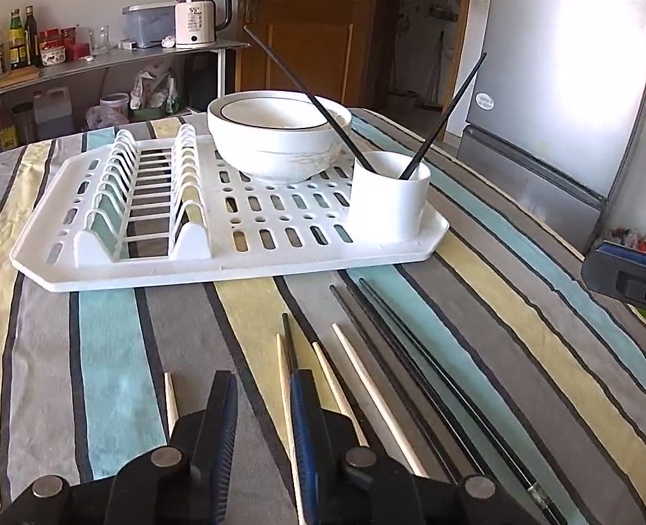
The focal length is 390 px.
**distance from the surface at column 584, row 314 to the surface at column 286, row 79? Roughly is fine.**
162 cm

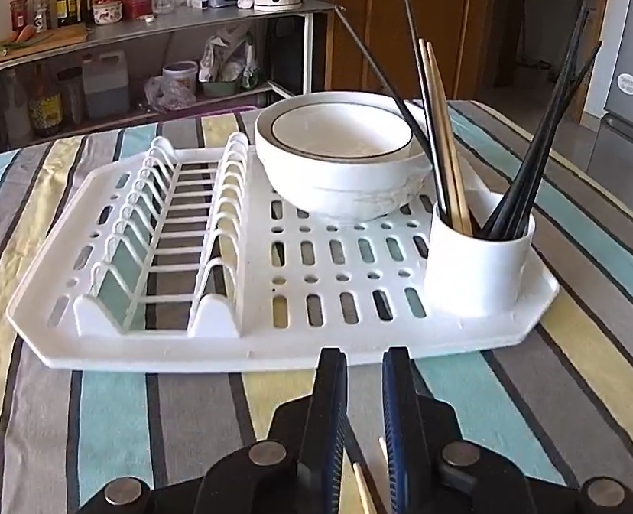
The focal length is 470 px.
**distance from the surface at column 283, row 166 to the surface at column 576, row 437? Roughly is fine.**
27 cm

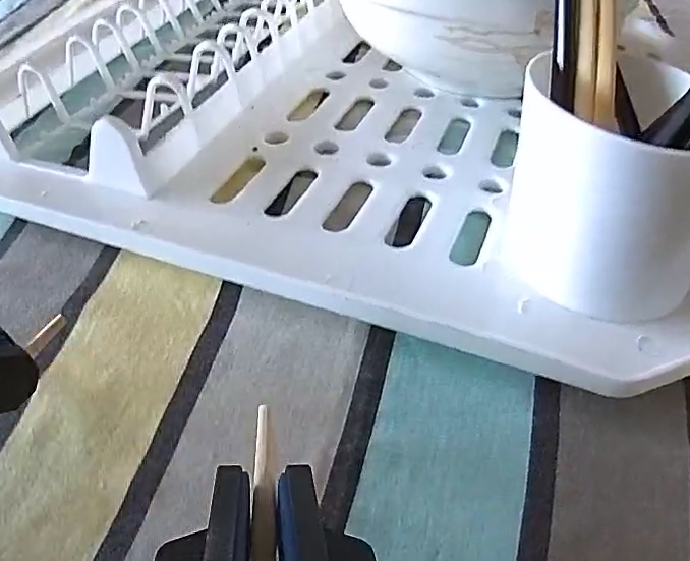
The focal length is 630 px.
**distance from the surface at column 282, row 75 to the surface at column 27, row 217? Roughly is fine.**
14 cm

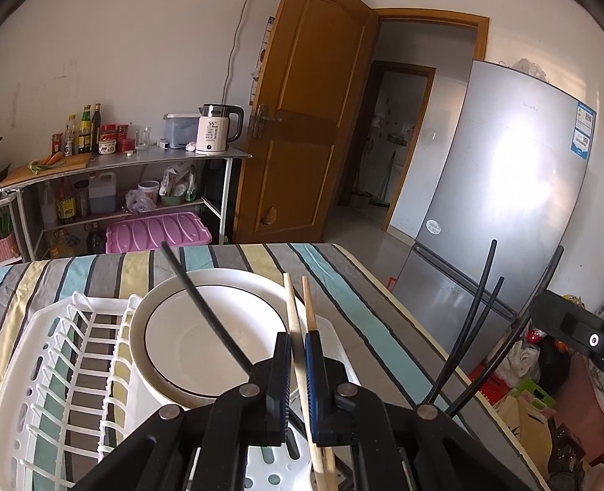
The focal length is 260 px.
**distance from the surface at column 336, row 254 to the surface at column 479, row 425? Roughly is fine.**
40 cm

